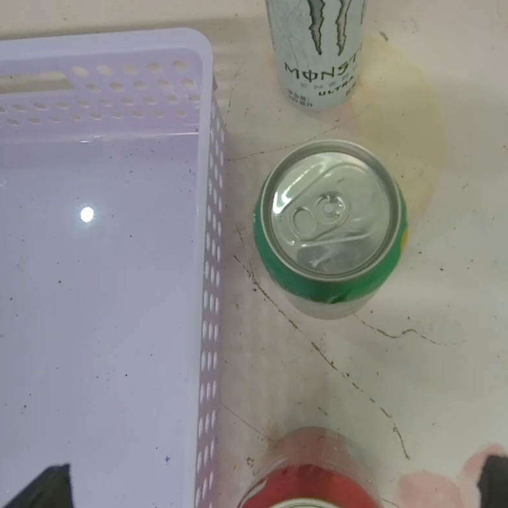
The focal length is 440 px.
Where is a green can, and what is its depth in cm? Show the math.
Location: (330, 213)
Opposite edges: (281, 161), (378, 287)
Span in pixels = sqrt((378 - 281)^2 + (287 - 161)^2) = 159 px
True span: about 6.1 cm
Distance from the camera = focal length * true span / span in pixels = 440 * 6.1 / 159 = 16.9 cm
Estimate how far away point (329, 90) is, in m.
0.282
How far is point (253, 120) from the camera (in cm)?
31.3
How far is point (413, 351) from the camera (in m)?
0.265
